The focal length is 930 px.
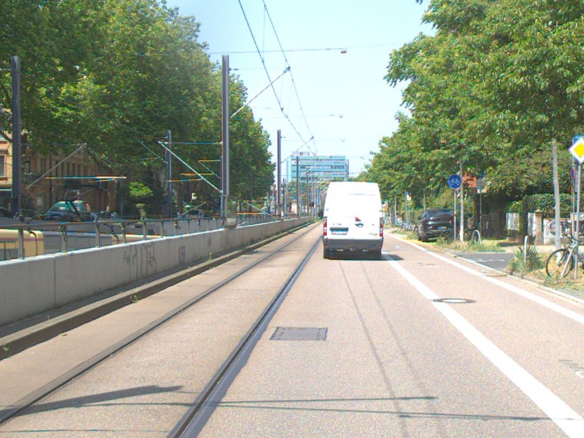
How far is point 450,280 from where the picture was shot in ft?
70.5

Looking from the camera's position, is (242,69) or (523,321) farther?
(242,69)

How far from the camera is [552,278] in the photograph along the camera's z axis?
2005cm

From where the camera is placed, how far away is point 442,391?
26.3 ft

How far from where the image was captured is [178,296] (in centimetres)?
1758

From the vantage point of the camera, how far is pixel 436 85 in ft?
130

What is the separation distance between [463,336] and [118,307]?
5979mm

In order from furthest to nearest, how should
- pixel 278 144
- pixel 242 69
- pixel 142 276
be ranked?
pixel 278 144, pixel 242 69, pixel 142 276

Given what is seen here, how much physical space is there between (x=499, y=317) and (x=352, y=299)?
3519mm

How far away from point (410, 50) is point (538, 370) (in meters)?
39.3

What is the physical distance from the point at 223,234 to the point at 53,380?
2445 cm

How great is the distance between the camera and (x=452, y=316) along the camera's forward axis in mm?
13915

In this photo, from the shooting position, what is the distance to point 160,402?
25.0 feet

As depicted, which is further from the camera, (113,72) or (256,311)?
(113,72)

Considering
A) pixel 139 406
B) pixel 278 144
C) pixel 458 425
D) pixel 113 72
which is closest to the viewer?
pixel 458 425

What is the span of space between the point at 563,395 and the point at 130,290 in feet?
34.2

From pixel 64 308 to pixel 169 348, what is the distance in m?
3.66

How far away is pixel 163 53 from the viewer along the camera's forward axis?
3085 inches

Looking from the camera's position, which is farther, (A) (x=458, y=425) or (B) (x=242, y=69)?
(B) (x=242, y=69)

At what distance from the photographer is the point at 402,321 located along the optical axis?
13.0 metres

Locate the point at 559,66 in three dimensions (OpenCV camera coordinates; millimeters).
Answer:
(6536, -3553, 22224)

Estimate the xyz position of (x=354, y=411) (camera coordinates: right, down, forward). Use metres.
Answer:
(0.49, 1.43, 7.21)

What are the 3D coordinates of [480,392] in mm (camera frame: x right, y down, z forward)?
(1642, 1441, 7986)
